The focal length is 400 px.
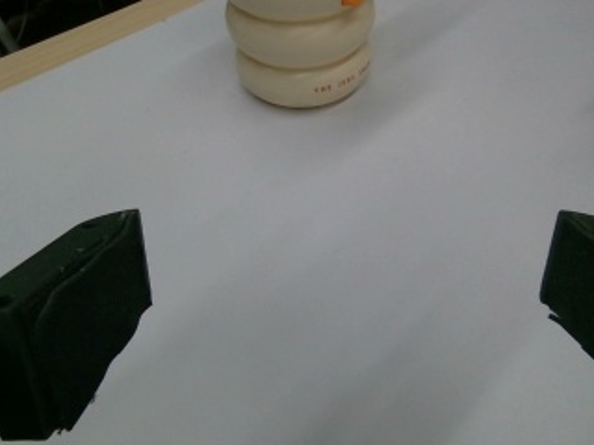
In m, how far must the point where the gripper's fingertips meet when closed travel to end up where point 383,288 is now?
0.10

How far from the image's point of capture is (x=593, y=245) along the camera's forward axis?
0.246 ft

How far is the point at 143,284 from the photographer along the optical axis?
91mm

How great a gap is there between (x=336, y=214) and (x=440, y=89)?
0.14 metres

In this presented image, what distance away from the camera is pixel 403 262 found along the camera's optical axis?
0.21m

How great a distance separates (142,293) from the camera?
0.09 metres

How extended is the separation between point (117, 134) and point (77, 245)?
23.7 cm

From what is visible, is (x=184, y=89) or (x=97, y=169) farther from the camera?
(x=184, y=89)

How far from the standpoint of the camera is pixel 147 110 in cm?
30.4

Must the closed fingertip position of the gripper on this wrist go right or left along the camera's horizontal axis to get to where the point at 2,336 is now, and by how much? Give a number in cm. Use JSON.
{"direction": "left", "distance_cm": 5.8}

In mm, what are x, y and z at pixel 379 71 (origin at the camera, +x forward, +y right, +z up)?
(318, 66, 121)

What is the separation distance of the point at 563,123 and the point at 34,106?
39.1 centimetres

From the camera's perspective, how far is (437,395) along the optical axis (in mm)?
171

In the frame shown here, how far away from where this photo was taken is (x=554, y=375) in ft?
0.57

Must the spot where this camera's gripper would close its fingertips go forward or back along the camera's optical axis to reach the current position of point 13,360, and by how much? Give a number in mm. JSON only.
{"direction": "back", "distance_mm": 52}

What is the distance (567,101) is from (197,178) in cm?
26.9

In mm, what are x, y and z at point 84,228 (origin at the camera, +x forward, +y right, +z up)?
(84, -43, -1)

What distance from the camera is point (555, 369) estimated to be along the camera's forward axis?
17.4 centimetres

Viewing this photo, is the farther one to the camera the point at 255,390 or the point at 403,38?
the point at 403,38

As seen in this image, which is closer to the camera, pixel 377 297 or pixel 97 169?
pixel 377 297

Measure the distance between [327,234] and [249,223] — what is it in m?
0.05

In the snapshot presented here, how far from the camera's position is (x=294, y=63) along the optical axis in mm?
259

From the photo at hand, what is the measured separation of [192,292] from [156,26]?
290 mm

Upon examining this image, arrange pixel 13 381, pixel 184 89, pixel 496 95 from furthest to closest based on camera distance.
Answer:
pixel 184 89 → pixel 496 95 → pixel 13 381

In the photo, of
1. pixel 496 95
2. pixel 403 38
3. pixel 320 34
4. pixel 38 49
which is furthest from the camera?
pixel 38 49

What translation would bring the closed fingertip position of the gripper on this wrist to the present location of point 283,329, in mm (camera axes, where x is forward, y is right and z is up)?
(82, -22, -45)

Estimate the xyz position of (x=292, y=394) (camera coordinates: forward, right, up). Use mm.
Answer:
(176, -2, -75)
